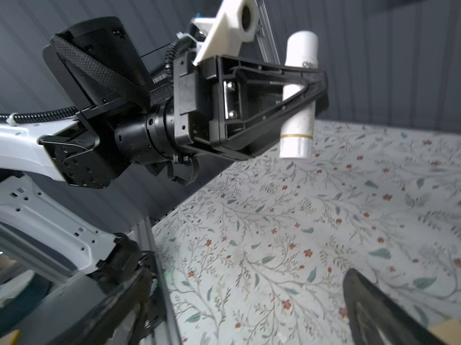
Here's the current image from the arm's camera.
[request] Camera distance of the small white tube at (x=296, y=131) (cm)? Write numbers in words.
[reply] fourteen centimetres
[request] how much sideways and how much vertical for the gripper to target the small white tube at (x=296, y=131)
In cm, please. Write numbers in words.
[reply] right: four centimetres and up: five centimetres
